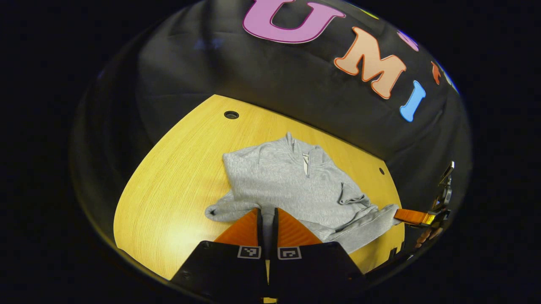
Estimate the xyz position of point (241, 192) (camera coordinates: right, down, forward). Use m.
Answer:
(-0.057, 0.084, 0.247)

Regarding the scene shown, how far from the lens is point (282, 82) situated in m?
0.376

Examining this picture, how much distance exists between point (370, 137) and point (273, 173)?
19.80 inches

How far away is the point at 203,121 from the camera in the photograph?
1.277 feet

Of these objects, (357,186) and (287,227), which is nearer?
(287,227)

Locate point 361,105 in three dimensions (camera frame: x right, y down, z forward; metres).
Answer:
(0.333, -0.201, 0.383)

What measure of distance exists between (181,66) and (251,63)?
240 millimetres

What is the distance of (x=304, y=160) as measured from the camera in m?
0.395

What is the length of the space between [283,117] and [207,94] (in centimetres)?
32.6

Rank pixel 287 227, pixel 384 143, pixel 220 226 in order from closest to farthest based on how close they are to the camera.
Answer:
1. pixel 287 227
2. pixel 220 226
3. pixel 384 143

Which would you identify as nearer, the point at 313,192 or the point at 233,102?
the point at 313,192

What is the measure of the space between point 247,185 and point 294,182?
0.392 ft

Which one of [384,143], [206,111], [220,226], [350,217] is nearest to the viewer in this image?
[220,226]

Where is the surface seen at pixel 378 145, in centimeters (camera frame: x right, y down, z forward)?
(54.0, -5.2, 52.2)

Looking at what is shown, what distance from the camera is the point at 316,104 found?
42.8 centimetres

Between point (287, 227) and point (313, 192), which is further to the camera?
point (313, 192)

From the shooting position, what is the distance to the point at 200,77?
0.343 m

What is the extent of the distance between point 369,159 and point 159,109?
3.274ft

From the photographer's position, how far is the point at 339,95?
37.5 centimetres

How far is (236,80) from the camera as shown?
38.8 cm

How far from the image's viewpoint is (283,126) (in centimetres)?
50.0

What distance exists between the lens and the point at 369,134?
48.4cm

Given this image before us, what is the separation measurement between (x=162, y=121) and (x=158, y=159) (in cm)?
28.6
